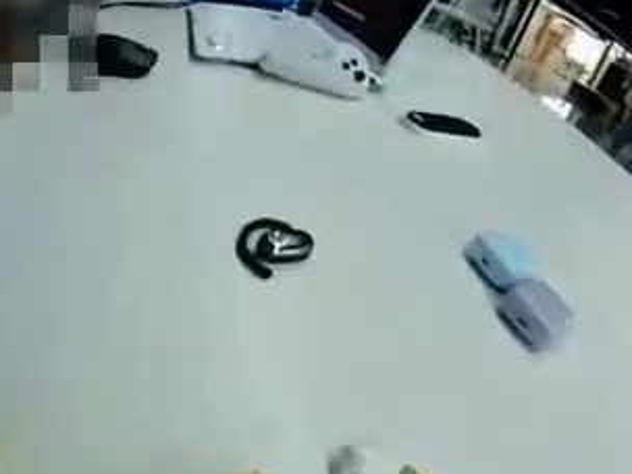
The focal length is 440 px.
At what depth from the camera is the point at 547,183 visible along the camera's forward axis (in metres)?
0.522

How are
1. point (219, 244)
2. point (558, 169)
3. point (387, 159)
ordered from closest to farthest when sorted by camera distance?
point (219, 244), point (387, 159), point (558, 169)

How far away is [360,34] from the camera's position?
0.606 m

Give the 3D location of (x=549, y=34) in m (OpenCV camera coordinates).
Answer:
(3.211, -2.919, 5.054)

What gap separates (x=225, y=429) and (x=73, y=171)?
19.8 centimetres

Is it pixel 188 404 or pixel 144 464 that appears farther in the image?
pixel 188 404

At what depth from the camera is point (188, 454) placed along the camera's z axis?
0.481 feet

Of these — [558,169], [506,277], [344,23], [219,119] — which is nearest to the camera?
[506,277]

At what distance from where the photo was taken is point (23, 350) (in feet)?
0.505

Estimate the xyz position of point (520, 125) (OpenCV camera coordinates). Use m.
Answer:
(0.371, -0.210, 0.727)

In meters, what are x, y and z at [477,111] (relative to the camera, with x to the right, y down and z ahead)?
(0.266, -0.215, 0.680)

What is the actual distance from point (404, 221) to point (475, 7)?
6294 millimetres

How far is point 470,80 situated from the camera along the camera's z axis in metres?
0.916

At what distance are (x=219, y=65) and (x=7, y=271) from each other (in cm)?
37.3

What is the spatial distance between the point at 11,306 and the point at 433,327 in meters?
0.224

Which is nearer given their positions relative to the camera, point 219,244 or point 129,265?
point 129,265

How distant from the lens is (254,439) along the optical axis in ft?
0.526

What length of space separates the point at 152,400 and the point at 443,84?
2.485 feet

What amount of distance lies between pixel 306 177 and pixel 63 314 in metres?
0.204

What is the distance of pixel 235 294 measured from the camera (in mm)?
219

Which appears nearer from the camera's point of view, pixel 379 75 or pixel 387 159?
pixel 387 159

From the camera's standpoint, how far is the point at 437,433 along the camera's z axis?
0.186 m

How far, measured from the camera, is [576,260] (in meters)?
0.378
